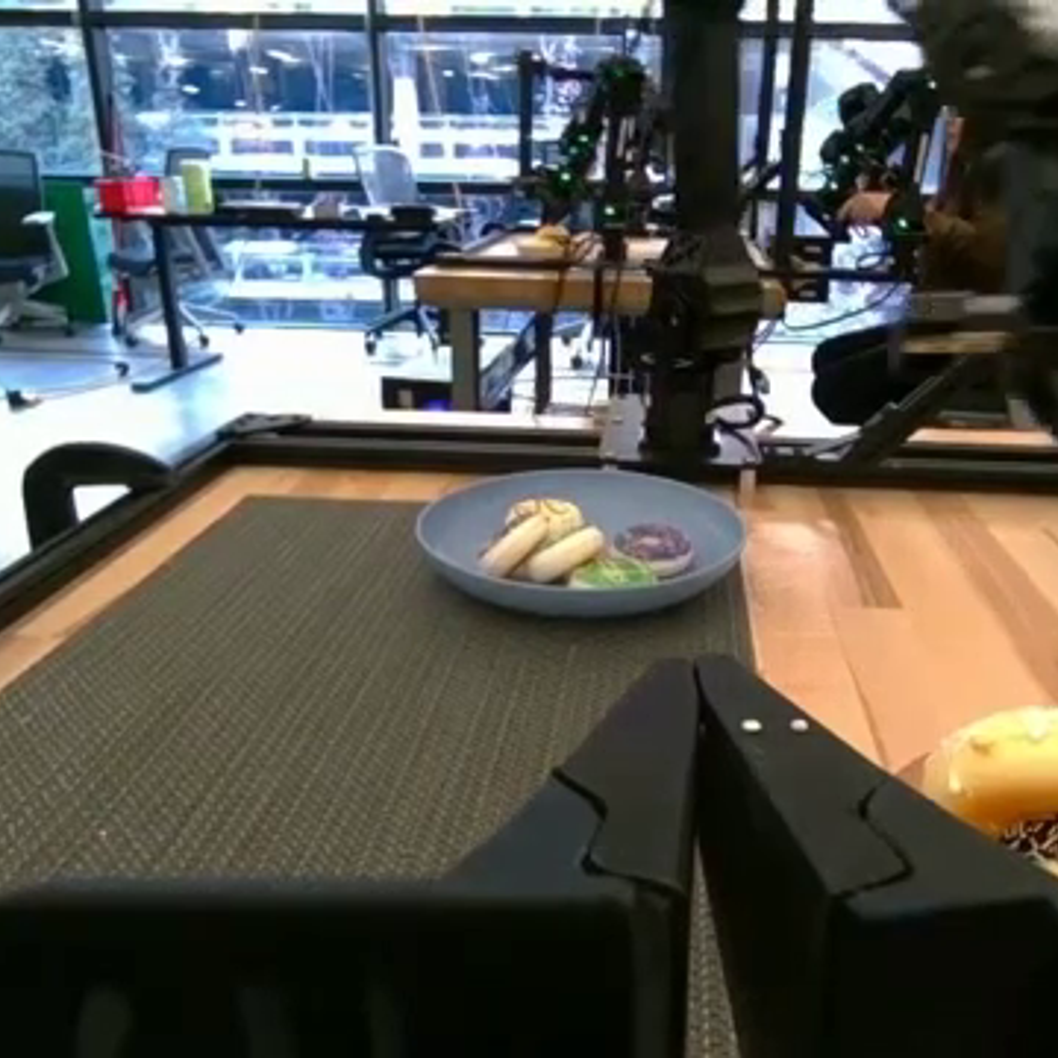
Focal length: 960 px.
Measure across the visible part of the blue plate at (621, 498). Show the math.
True span ≈ 19.6 cm
Edge pixels: (418, 543), (742, 543)
Apparent span = 742 - 418 = 324 px
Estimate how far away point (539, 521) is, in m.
0.57
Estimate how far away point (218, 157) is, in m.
4.29
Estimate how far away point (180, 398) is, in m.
3.94
